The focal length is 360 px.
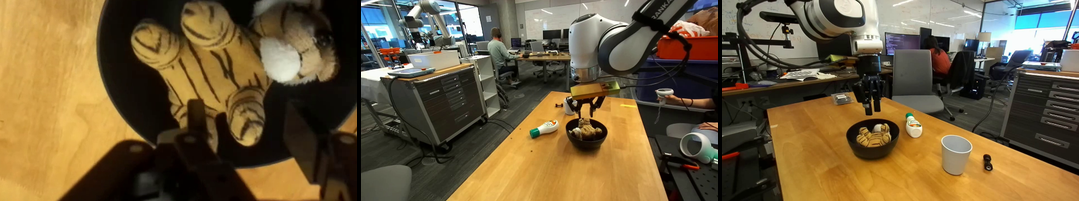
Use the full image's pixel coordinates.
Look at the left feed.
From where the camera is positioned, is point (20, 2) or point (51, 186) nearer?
point (20, 2)

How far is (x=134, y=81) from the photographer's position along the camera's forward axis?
10.74 inches

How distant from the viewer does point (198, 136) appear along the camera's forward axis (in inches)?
5.04

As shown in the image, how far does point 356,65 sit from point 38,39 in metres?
0.255

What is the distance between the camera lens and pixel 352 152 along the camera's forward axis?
0.118 m

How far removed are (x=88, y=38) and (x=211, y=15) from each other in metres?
0.144

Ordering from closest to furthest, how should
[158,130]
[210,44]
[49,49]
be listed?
[210,44], [158,130], [49,49]

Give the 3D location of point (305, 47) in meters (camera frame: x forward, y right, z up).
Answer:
(0.208, 0.075, 0.031)

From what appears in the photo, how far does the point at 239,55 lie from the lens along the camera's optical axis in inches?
8.50

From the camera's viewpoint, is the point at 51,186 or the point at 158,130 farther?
the point at 51,186

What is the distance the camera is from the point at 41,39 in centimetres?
31.4

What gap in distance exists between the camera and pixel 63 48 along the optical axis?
31.7 centimetres

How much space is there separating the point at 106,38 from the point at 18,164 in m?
0.245

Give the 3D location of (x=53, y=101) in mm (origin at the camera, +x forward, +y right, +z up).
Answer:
(351, -123, -1)

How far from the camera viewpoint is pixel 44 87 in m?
0.343

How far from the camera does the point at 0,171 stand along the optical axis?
418 millimetres

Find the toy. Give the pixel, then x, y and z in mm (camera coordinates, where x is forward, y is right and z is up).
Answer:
[208,68], at (217, 18, 20)

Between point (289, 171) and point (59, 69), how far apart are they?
24.5cm
